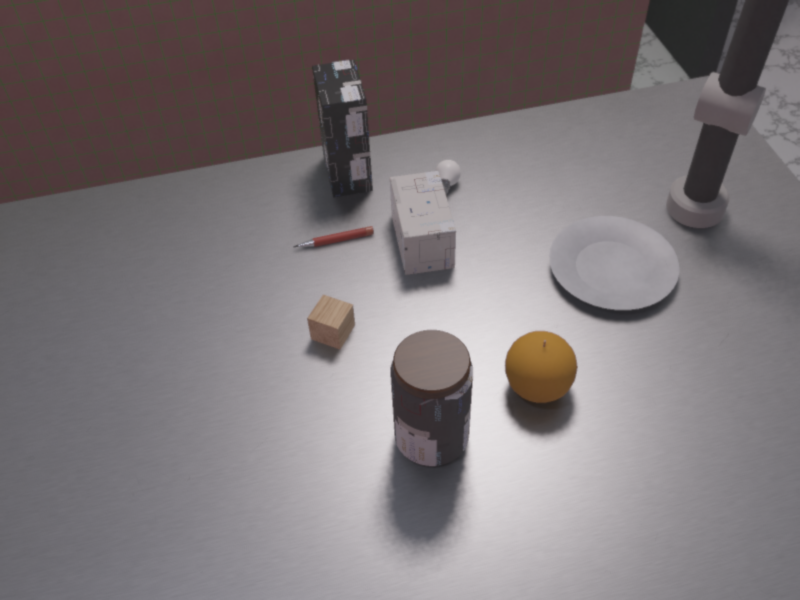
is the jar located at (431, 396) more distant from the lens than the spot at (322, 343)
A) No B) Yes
A
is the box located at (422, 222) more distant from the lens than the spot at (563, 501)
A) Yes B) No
A
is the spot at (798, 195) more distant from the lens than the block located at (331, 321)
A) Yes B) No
A
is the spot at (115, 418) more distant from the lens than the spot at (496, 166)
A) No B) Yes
A
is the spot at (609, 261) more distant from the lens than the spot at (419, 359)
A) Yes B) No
A
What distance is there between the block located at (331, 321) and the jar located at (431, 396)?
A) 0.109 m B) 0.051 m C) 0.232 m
C
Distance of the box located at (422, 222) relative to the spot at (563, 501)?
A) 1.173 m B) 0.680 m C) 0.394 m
C
